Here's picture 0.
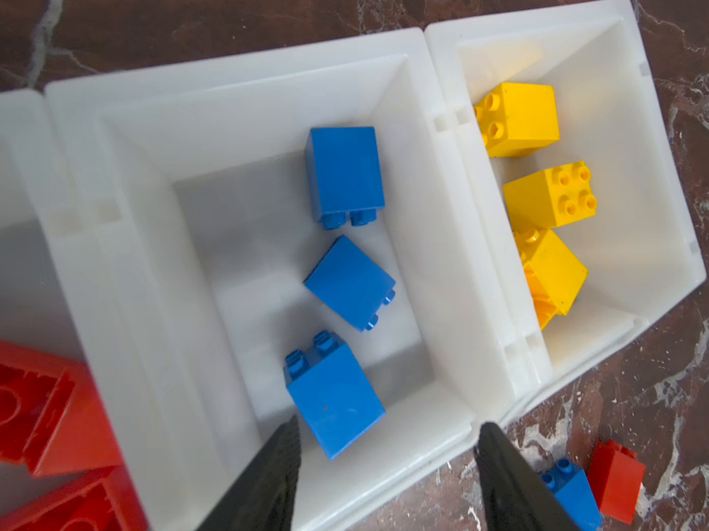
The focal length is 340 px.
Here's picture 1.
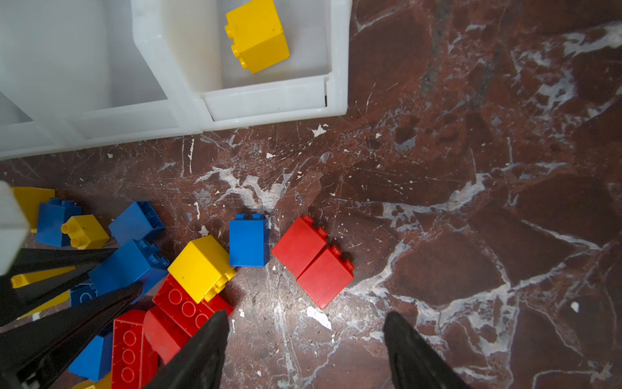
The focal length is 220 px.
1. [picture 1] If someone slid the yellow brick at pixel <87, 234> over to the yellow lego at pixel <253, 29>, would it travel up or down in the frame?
up
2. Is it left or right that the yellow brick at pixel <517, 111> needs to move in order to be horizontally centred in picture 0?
left
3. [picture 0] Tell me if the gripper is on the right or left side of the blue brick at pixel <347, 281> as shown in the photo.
right
